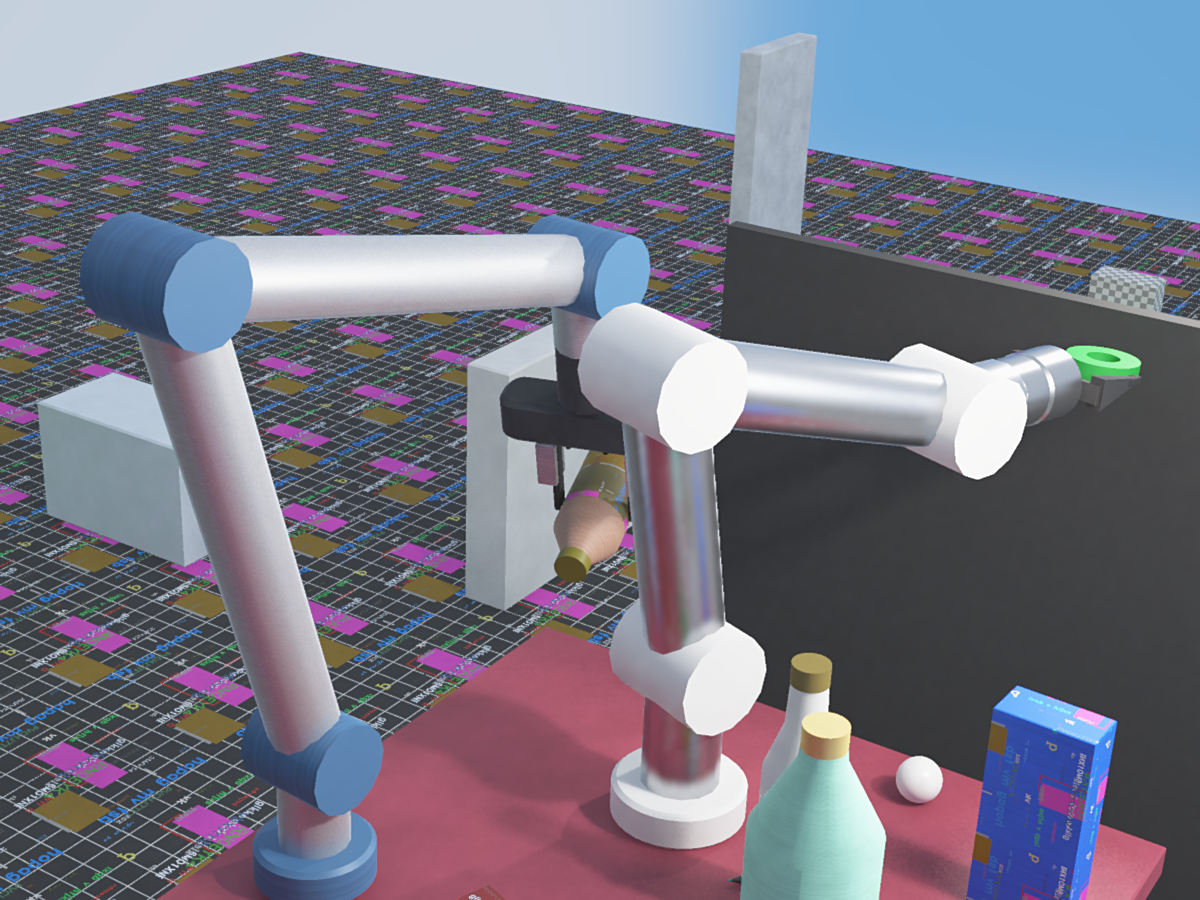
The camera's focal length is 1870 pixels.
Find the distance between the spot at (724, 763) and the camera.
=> 5.3 feet
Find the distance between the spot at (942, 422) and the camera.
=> 5.0 feet
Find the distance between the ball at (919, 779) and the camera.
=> 5.2 feet
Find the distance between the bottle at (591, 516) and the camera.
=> 5.4 feet
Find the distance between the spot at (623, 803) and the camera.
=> 5.1 feet
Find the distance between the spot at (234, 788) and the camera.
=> 9.2 feet
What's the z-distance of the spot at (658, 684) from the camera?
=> 4.9 feet
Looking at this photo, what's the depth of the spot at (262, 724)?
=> 4.7 feet
